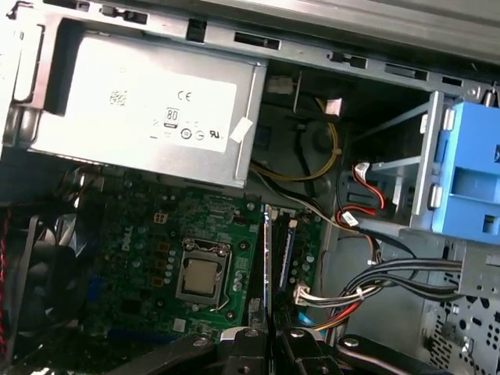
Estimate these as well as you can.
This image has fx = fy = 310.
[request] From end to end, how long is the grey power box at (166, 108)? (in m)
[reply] 0.115 meters
